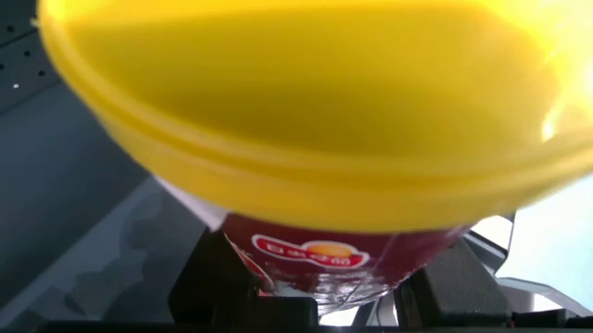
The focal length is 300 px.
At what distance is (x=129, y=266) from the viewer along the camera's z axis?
23.2cm

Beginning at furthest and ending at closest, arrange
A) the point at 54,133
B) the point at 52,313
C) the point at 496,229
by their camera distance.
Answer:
the point at 496,229 → the point at 54,133 → the point at 52,313

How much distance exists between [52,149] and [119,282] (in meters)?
0.14

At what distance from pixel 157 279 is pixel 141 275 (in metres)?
0.01

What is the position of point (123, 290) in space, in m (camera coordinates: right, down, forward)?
(-0.129, 0.089, 0.222)

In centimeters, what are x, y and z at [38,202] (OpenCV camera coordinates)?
(-21.2, 2.6, 24.5)

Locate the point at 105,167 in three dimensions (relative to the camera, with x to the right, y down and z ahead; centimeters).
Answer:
(-17.5, -0.2, 27.3)

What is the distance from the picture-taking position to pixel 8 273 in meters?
0.22

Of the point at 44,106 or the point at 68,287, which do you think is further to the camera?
the point at 44,106

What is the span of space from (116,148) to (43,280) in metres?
0.12

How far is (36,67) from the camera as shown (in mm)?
287

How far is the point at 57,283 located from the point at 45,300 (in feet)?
0.04

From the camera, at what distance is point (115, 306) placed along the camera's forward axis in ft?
0.71

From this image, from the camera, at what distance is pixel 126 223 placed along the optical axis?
0.818 feet

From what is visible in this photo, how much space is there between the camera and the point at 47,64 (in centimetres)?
29.4

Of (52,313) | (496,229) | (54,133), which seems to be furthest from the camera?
(496,229)

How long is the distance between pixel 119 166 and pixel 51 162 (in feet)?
0.18

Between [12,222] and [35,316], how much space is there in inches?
3.10

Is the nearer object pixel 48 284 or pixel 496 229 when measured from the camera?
pixel 48 284

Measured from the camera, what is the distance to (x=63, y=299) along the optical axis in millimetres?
213

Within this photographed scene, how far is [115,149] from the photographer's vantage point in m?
0.28

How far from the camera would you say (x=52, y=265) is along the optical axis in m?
0.22

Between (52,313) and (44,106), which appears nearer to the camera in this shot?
(52,313)
